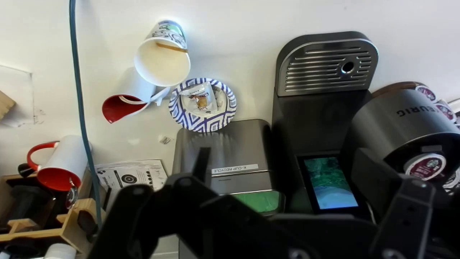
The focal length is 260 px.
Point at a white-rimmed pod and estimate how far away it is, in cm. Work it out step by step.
Position in the image: (424, 167)
Opposite edges: (403, 166), (445, 166)
Size in the image = 445 - 403 = 42 px
Real size ≈ 5.5 cm
Distance = focal length × real size / size in the image = 260 × 5.5 / 42 = 34.0 cm
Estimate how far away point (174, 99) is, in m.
0.571
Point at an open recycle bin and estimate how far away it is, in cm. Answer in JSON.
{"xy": [230, 144], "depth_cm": 61.1}
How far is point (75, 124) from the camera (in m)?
0.644
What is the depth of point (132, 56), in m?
0.532
